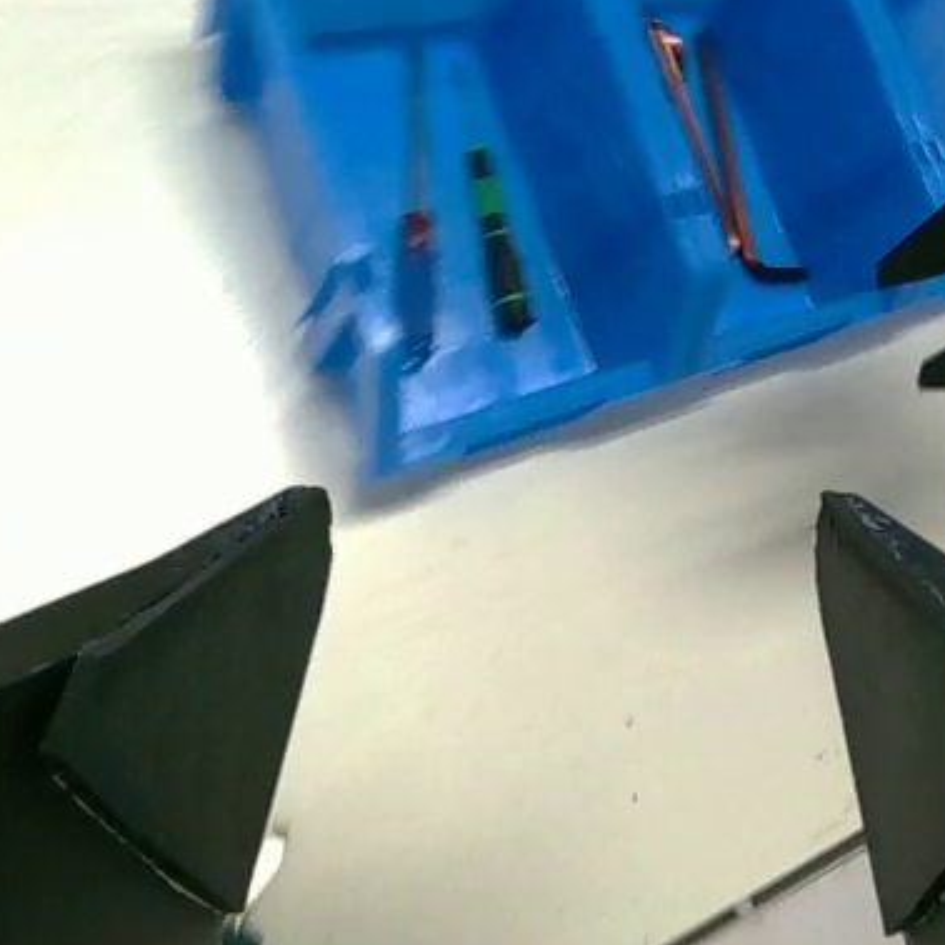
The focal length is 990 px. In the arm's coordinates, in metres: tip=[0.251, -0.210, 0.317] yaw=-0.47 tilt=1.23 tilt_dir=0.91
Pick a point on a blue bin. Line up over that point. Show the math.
Blue bin: pixel (876, 3)
Where the gripper would land: (256, 629)
Offset right in the image: about 0.253 m
Offset up in the image: about 0.312 m
Image right, in the arm's axes = (cos(yaw), sin(yaw)) = (cos(-0.47), sin(-0.47)) = (0.892, -0.453)
Image up, in the arm's axes = (-sin(yaw), cos(yaw)) = (0.453, 0.892)
Move = offset right * image right + offset up * image up = 0.253 * (0.892, -0.453) + 0.312 * (0.453, 0.892) = (0.367, 0.164) m
Target = tip + move = (0.251, -0.210) + (0.367, 0.164) = (0.618, -0.046) m
Length of the move = sqrt(0.367^2 + 0.164^2) = 0.402 m
Lined up to begin with (within 0.02 m)? 0.402 >= 0.02, so no
